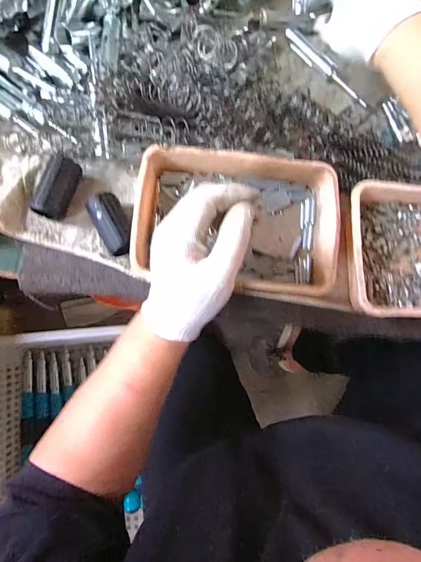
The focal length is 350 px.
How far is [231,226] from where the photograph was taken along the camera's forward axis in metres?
0.252

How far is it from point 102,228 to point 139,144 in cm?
10.7

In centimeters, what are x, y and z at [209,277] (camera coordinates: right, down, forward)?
(-0.1, -0.2, 25.4)

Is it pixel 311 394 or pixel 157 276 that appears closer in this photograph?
pixel 157 276

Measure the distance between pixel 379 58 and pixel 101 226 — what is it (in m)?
0.294

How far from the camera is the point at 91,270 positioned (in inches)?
14.81

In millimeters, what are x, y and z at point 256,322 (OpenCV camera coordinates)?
(128, 117, 989)

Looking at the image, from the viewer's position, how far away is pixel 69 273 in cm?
37.5

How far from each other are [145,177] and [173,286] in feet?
0.475

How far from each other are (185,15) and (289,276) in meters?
0.324

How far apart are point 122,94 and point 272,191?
196 millimetres

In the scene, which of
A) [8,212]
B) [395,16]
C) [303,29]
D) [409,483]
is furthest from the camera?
[303,29]

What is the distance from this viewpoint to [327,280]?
0.346 meters

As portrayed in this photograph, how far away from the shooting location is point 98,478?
0.303 meters

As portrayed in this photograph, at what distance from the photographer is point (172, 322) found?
27.9 centimetres

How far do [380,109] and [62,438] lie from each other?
0.492 meters

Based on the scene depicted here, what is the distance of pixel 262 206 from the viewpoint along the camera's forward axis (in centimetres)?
39.5

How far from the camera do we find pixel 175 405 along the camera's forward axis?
1.252 ft

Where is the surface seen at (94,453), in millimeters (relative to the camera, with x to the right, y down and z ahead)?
(-97, 144, 295)

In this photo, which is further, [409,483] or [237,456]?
[237,456]

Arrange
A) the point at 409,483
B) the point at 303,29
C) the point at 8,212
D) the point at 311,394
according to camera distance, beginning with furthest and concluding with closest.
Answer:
the point at 311,394, the point at 303,29, the point at 8,212, the point at 409,483

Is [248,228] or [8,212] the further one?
[8,212]

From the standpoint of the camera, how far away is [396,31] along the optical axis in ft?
0.962
